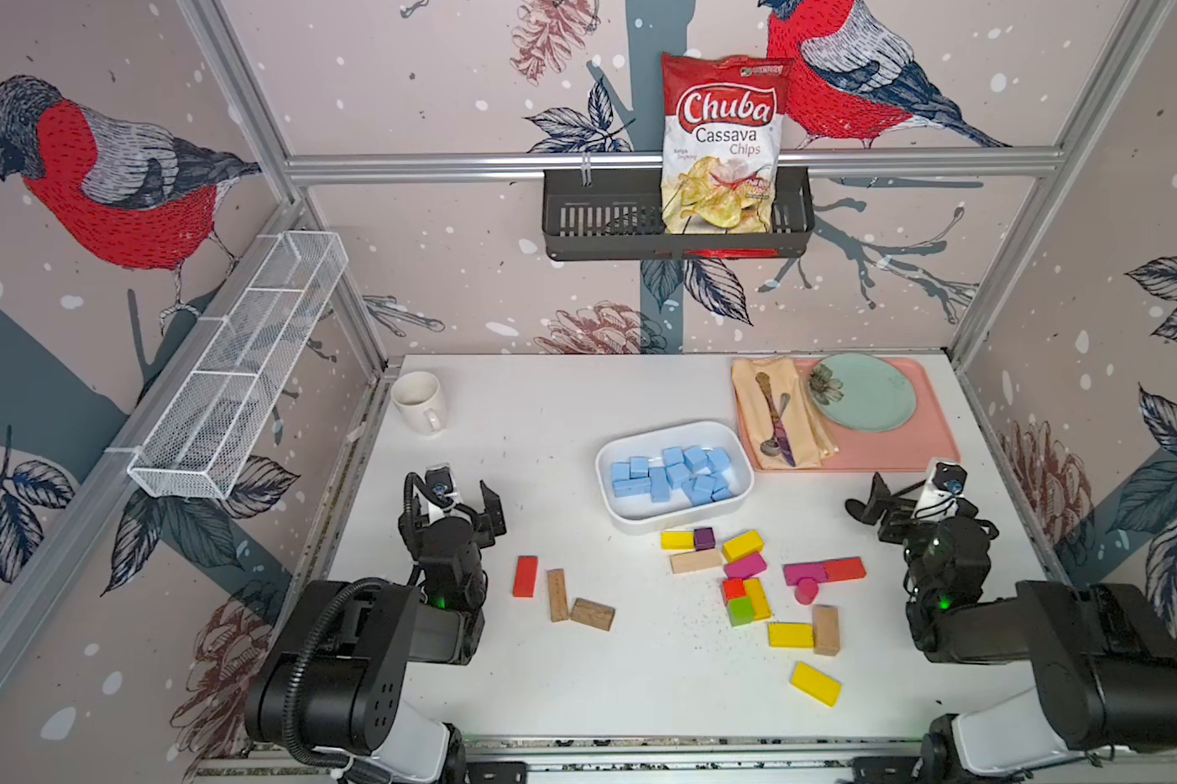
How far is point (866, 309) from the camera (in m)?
1.20
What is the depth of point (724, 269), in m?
1.13
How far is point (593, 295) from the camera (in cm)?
117.0
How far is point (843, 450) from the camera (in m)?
1.06
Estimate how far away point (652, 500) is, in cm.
101.3
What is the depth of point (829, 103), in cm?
90.4
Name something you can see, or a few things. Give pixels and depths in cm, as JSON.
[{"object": "Chuba cassava chips bag", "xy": [722, 114], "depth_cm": 84.1}, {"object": "red block", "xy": [841, 568], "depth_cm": 92.9}, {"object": "green ceramic plate", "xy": [864, 393], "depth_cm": 114.9}, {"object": "green block", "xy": [741, 608], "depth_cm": 87.9}, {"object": "wooden block", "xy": [826, 618], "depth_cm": 86.6}]
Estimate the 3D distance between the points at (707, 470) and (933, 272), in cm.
56.0
